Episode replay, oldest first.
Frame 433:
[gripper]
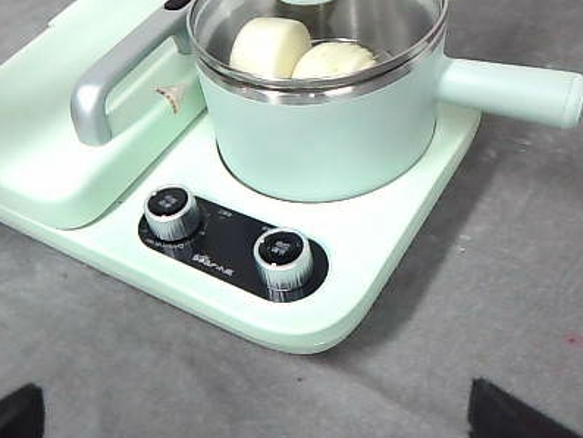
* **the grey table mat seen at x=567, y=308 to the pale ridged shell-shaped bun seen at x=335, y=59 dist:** 209 millimetres
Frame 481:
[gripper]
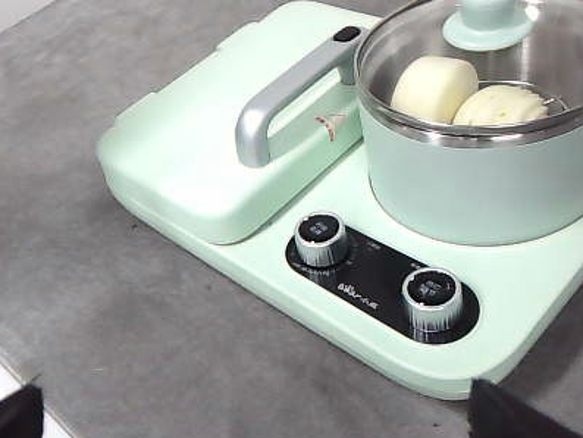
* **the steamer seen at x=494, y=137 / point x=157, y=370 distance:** 271 millimetres
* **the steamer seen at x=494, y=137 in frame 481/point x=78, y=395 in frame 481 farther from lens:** point x=78, y=395 in frame 481
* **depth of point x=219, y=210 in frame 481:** 444 millimetres
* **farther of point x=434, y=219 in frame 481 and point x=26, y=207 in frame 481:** point x=26, y=207 in frame 481
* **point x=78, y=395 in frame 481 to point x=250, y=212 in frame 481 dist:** 179 millimetres
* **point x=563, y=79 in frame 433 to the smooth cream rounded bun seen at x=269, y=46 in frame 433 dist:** 174 millimetres
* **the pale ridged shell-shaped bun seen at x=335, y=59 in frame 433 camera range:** 419 millimetres
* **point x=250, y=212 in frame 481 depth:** 449 millimetres
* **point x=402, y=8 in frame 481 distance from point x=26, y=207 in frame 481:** 391 millimetres
